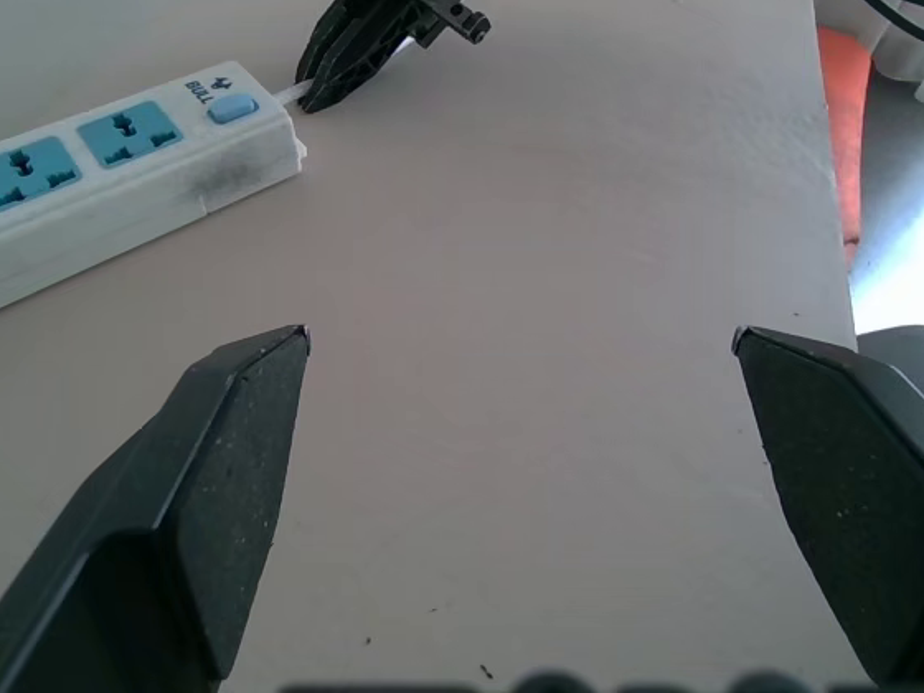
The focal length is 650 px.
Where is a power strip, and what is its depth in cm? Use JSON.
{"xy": [42, 205], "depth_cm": 25.1}
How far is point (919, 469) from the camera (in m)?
0.063
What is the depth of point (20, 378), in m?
0.243
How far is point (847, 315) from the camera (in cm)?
27.4
